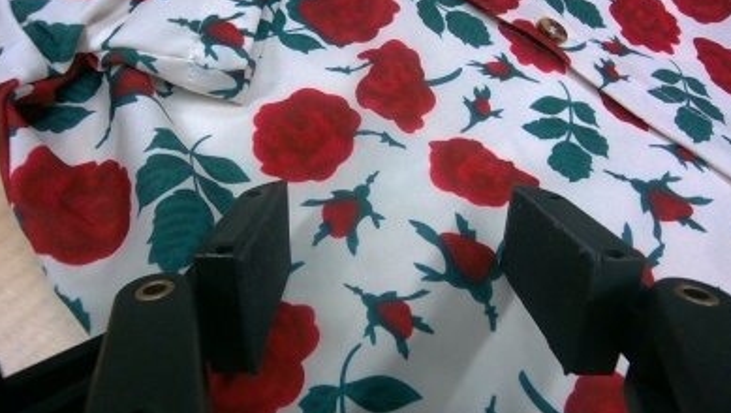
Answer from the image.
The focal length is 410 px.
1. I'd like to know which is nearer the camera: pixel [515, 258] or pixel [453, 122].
Pixel [515, 258].
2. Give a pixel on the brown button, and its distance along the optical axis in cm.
[553, 29], 15.3 cm
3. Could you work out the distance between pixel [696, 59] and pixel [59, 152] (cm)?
About 22.5 cm.
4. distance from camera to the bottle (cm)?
Not in view.
